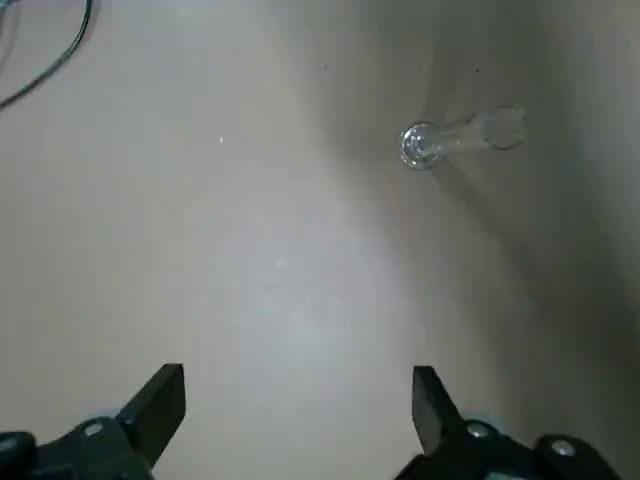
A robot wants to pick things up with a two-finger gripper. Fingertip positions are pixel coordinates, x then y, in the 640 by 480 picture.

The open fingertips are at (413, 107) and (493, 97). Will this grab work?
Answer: No

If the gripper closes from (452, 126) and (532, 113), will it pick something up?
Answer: Yes

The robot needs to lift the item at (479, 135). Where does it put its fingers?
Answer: [[480, 107], [503, 156]]

